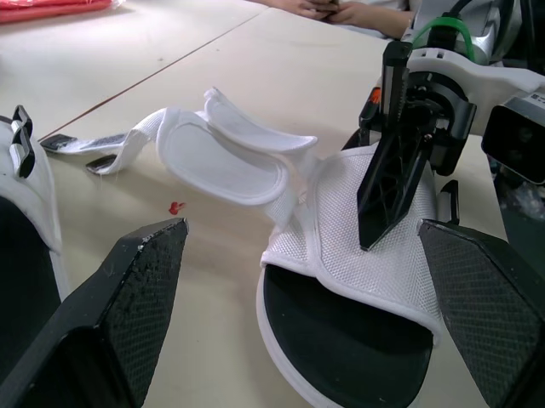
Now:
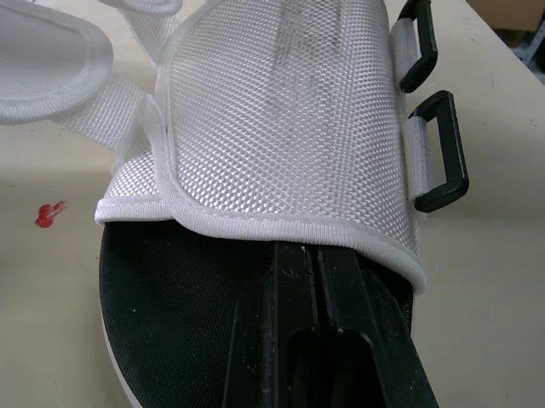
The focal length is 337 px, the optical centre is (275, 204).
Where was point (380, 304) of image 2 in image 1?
on the gripper
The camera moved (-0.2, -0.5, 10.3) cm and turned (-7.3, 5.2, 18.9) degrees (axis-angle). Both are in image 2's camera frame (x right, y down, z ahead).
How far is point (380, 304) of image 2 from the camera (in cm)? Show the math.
Same point in image 1: it moves with the camera, so can't triangulate
Estimated depth ≈ 6.5 cm
